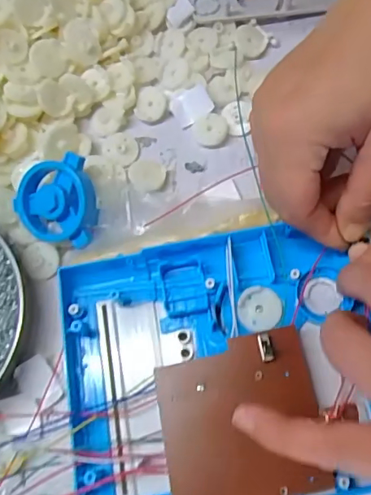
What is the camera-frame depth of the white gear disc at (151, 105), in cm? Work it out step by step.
Opposite edges: (150, 85), (150, 124)
Physical size parallel to the image plane ~ 2.6 cm
Size in pixels = 124 - 85 = 39 px
Focal length ~ 480 px
Depth = focal length * physical size / size in pixels = 480 * 2.6 / 39 = 32.0 cm
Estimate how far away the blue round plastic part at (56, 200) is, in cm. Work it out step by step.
Opposite edges: (74, 152), (74, 247)
Physical size parallel to the image plane ~ 5.8 cm
Size in pixels = 247 - 152 = 95 px
Depth = focal length * physical size / size in pixels = 480 * 5.8 / 95 = 29.3 cm
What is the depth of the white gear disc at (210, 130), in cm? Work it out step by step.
Opposite edges: (192, 130), (229, 130)
Physical size parallel to the image plane ~ 2.5 cm
Size in pixels = 229 - 192 = 37 px
Depth = focal length * physical size / size in pixels = 480 * 2.5 / 37 = 32.4 cm
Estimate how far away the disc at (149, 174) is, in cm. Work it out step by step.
Opposite edges: (128, 175), (167, 175)
Physical size parallel to the image plane ~ 2.5 cm
Size in pixels = 167 - 128 = 39 px
Depth = focal length * physical size / size in pixels = 480 * 2.5 / 39 = 30.8 cm
